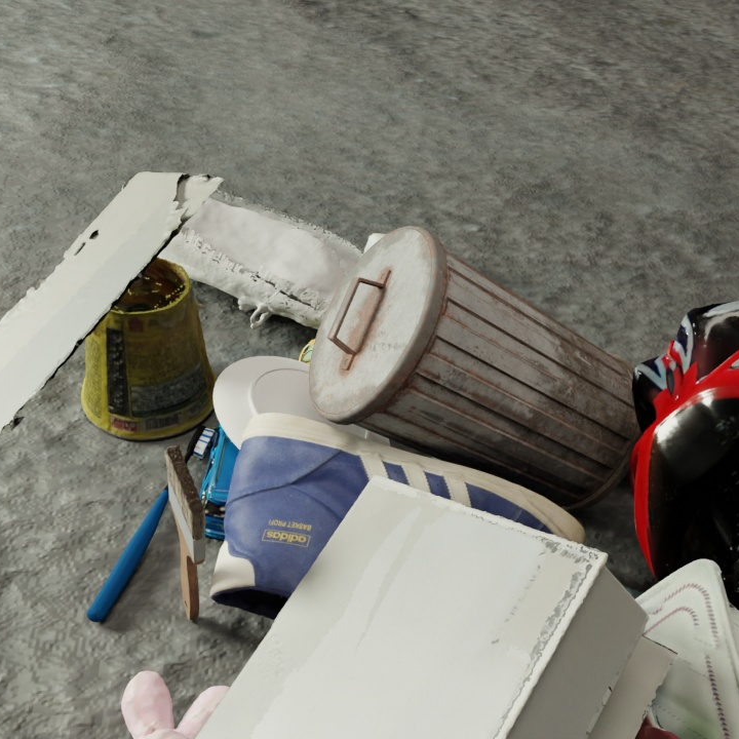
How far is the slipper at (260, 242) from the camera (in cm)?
79.8
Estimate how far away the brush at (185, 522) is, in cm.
52.2
